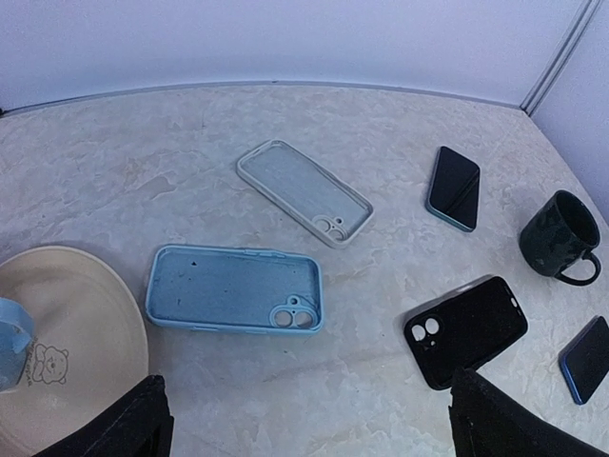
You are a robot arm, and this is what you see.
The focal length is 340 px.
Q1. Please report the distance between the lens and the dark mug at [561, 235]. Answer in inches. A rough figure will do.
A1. 12 inches

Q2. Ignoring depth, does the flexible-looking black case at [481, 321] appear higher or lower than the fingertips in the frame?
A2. higher

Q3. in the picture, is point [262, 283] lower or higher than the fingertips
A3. higher

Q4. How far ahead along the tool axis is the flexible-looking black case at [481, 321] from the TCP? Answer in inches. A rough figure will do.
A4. 7 inches

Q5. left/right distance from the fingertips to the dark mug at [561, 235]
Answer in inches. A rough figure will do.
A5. 12 inches to the right

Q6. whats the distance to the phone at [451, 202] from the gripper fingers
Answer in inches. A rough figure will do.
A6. 14 inches

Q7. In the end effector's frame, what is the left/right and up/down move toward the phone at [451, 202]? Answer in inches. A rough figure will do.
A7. 7 inches to the right, 2 inches down

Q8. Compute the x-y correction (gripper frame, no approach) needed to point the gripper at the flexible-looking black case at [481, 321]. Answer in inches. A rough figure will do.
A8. 7 inches to the right, 5 inches down

